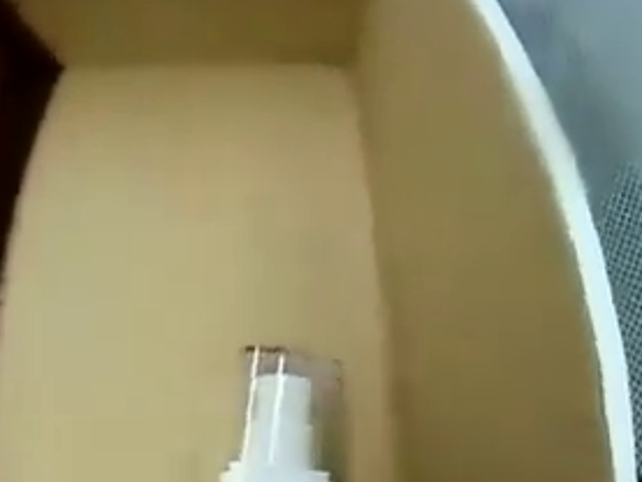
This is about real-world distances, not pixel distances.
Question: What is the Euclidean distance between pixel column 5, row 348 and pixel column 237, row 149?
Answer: Approx. 105 mm

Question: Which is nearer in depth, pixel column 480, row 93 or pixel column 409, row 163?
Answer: Pixel column 480, row 93

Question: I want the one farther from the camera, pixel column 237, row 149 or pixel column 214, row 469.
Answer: Pixel column 237, row 149

